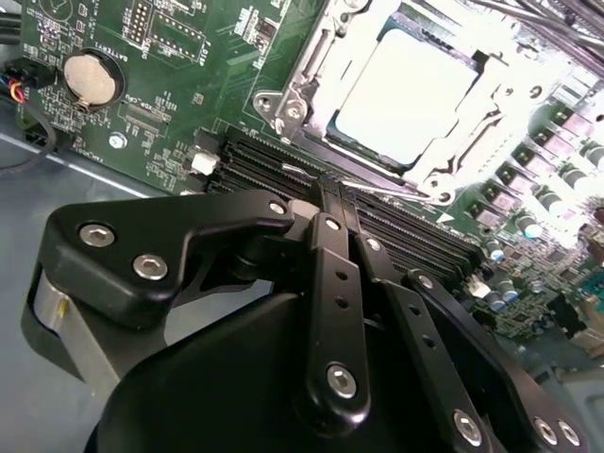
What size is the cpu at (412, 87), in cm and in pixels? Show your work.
Actual size ≈ 4.4 cm
Opposite edges: (377, 152), (435, 48)
Apparent size = √((435 - 377)² + (152 - 48)²) = 119 px
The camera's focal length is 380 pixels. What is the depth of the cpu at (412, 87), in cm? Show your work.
Depth = focal length · actual size / apparent size = 380 · 4.4 / 119 = 14.1 cm
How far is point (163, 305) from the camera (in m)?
0.070
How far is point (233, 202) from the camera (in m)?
0.104
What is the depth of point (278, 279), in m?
0.112
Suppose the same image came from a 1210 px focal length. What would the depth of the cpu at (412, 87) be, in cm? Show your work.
Depth = focal length · actual size / apparent size = 1210 · 4.4 / 119 = 44.7 cm
